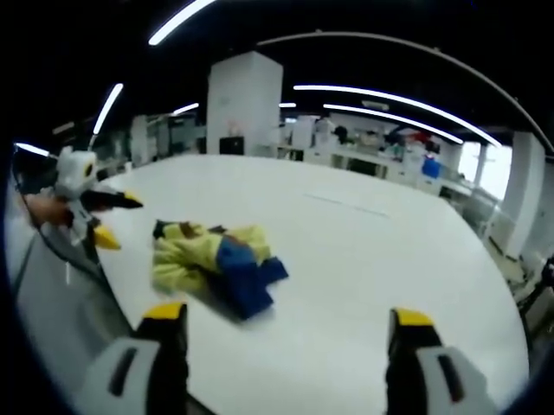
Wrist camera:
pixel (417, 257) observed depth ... 12 inches
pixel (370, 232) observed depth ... 16 inches
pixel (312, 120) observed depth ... 90 inches
